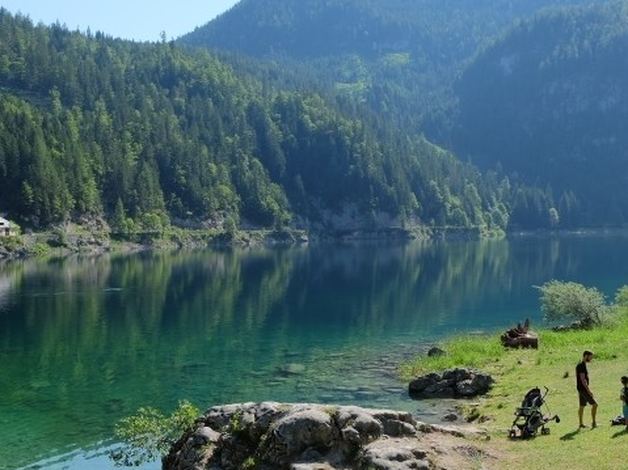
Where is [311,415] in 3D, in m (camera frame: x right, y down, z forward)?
(-0.05, 5.45, 23.42)

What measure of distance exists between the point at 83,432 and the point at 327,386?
562 inches

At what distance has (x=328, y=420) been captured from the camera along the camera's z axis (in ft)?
76.8

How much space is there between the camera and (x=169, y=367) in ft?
179

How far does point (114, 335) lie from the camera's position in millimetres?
69156

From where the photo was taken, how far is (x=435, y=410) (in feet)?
126

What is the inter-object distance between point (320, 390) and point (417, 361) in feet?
33.5

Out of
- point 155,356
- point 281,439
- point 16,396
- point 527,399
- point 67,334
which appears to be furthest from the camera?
point 67,334

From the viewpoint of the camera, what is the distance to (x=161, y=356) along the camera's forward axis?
58625mm

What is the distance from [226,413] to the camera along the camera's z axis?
27.3m

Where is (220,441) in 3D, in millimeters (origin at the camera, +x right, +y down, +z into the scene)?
(-2974, 6727, 25549)

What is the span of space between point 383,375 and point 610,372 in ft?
51.6

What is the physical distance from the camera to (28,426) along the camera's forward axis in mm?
39945

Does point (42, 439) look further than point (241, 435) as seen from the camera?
Yes

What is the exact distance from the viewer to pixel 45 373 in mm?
52879

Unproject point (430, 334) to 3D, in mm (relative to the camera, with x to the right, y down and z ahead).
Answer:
(10396, 8860, 67936)

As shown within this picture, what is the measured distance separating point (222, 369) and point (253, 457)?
29.5 metres

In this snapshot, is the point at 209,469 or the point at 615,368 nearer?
the point at 209,469

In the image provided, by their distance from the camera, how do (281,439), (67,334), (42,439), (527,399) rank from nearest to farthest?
1. (281,439)
2. (527,399)
3. (42,439)
4. (67,334)

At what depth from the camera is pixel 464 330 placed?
2746 inches

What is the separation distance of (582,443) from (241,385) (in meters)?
26.2

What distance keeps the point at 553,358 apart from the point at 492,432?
19.8 metres

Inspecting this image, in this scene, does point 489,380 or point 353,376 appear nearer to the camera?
point 489,380
